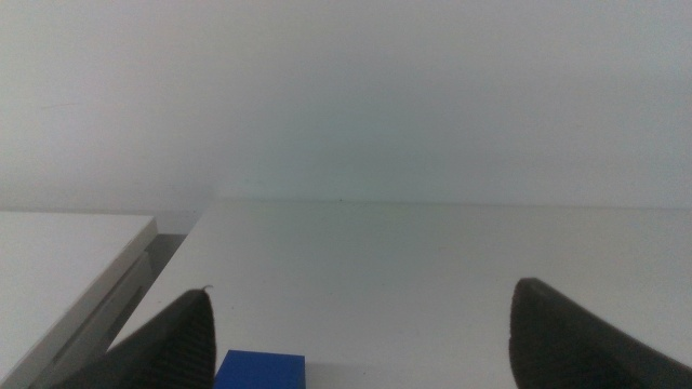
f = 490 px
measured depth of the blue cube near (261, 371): 300 millimetres.
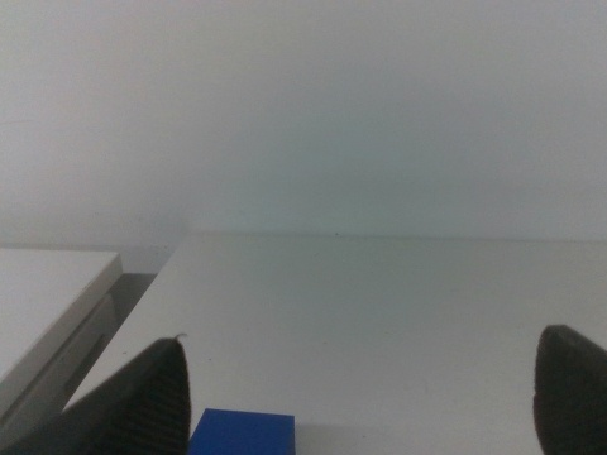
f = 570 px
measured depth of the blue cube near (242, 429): 306 millimetres.
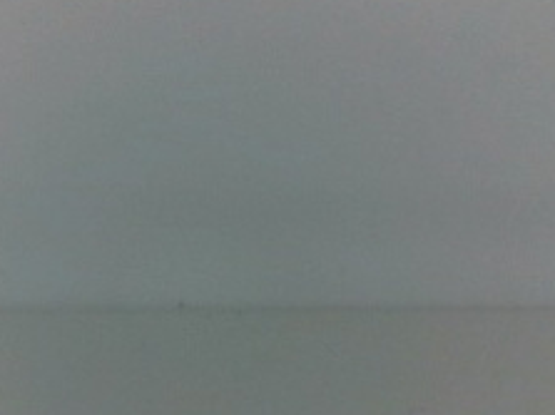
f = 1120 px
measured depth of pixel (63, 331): 629 millimetres.
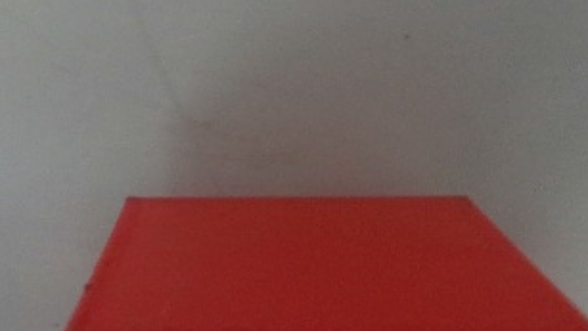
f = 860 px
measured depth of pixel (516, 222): 136 millimetres.
